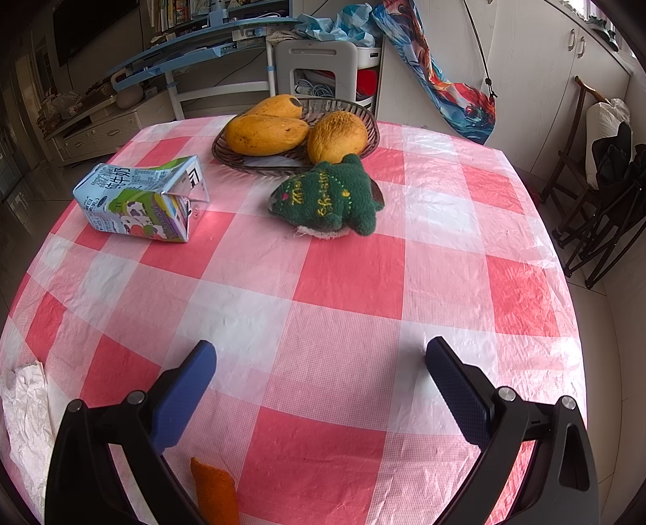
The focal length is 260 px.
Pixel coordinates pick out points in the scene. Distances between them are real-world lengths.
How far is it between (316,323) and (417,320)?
5.1 centimetres

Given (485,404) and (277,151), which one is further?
(277,151)

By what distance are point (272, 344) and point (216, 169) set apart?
16.1cm

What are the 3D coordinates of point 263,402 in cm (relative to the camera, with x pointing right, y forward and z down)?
(-2.6, 9.8, 6.1)

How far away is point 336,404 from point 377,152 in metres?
0.202

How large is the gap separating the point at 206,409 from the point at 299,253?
9.7 cm

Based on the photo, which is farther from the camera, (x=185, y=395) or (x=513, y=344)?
(x=513, y=344)

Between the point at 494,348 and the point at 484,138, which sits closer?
the point at 494,348

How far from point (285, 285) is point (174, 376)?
0.243 feet

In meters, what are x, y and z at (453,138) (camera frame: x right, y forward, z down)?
(0.147, 0.237, -0.141)

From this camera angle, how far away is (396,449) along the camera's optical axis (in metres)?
0.084

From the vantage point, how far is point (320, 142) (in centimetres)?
17.9

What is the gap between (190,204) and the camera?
0.484ft

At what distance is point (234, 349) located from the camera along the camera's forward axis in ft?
0.368

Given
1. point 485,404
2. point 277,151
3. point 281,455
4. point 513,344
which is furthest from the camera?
point 277,151

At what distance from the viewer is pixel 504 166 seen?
21.2cm

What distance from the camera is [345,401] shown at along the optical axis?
0.099 m

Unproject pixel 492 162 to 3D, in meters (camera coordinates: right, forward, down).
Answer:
(0.181, 0.214, -0.109)

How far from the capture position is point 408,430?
8.9 cm

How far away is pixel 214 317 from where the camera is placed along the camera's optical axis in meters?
0.122

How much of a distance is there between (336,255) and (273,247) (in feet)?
0.122

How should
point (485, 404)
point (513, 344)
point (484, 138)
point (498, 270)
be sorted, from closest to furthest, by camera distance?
1. point (485, 404)
2. point (513, 344)
3. point (498, 270)
4. point (484, 138)

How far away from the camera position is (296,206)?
0.467 feet
